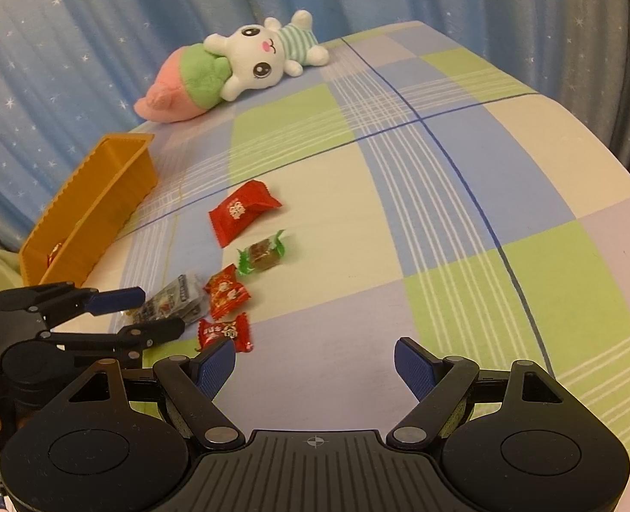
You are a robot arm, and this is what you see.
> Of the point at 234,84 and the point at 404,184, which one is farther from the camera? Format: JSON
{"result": "point at 234,84"}
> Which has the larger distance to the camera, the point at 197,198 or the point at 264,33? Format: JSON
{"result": "point at 264,33"}
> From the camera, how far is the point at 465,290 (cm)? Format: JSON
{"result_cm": 18.9}
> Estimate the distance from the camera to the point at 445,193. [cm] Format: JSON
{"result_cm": 23.9}
